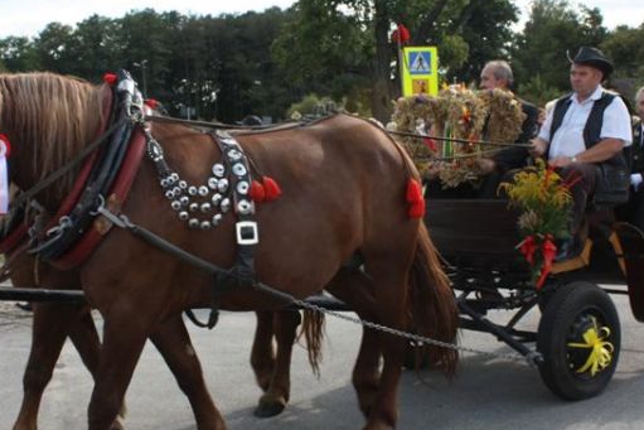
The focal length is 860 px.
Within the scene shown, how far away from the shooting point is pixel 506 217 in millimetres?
5020

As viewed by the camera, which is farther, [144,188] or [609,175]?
[609,175]

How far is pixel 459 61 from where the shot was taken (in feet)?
127

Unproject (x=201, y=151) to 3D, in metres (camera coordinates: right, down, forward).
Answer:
(-0.53, -0.27, 3.77)

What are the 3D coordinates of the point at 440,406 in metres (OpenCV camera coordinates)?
(0.70, 1.12, 5.06)

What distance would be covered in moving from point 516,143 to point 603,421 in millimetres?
1895

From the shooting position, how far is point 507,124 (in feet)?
18.1

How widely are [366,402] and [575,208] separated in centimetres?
162

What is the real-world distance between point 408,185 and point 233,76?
232ft

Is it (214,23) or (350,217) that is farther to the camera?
(214,23)

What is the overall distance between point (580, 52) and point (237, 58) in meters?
68.4

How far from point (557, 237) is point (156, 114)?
229 cm

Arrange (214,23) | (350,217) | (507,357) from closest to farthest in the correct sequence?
(350,217), (507,357), (214,23)

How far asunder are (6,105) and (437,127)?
9.21ft

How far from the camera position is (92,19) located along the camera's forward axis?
63.8 metres

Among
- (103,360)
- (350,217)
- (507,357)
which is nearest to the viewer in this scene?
(103,360)

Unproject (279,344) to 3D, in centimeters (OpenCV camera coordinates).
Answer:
(-25, 77, 509)

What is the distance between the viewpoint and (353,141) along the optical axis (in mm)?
4351

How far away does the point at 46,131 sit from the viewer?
11.4ft

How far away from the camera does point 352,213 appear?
4.17m

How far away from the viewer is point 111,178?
11.3 feet

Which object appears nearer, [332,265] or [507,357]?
[332,265]

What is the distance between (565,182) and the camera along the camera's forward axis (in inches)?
192
